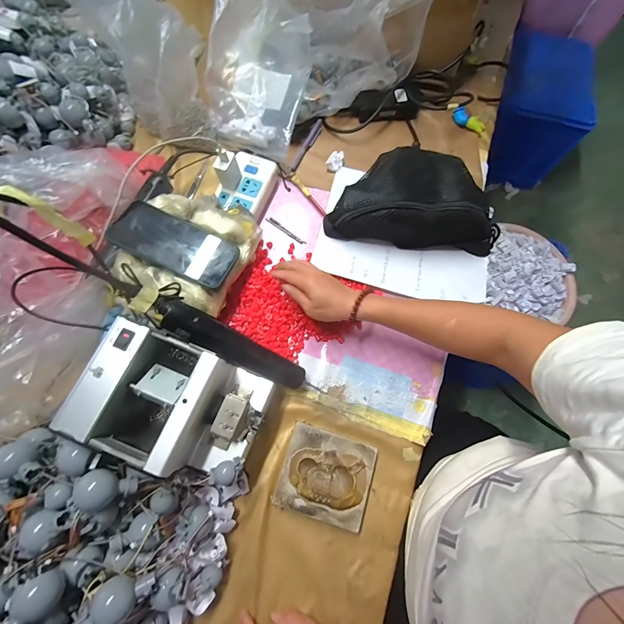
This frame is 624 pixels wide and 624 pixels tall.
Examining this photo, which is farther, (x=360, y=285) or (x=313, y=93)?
(x=313, y=93)

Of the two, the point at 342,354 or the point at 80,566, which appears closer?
the point at 80,566

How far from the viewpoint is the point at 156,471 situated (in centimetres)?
28.8

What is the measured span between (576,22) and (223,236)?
2.61 meters

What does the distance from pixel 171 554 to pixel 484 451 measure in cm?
40.3

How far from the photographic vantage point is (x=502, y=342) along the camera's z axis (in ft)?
1.13

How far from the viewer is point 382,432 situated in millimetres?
441

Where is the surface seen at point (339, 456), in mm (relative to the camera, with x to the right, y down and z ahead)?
(37, 195, 409)

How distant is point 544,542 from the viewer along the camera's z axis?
7.49 inches

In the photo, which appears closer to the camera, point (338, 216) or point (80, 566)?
point (80, 566)

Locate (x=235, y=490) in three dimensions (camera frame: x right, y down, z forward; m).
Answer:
(-0.100, 0.235, 0.399)

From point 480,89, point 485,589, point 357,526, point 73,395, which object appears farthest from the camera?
point 480,89

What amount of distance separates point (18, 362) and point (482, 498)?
20.32 inches

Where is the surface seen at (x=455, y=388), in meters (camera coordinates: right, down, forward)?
(0.605, 0.324, 1.279)

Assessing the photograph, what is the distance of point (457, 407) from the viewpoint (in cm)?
127.5

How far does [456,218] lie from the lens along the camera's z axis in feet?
1.57

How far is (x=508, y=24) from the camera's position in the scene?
2.499 feet

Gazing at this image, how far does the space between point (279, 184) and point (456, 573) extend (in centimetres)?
57.8

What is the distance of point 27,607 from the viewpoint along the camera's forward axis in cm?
27.0

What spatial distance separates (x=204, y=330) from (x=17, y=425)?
28.8cm

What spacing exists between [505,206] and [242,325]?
5.587 feet

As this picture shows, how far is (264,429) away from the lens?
1.419 ft

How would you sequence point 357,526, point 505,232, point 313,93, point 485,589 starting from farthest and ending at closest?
point 505,232, point 313,93, point 357,526, point 485,589
